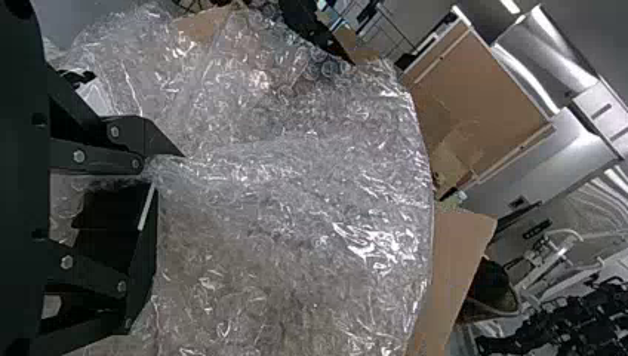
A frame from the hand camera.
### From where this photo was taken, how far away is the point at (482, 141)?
316 centimetres

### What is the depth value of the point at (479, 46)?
297 centimetres

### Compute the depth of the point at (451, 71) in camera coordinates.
308 centimetres

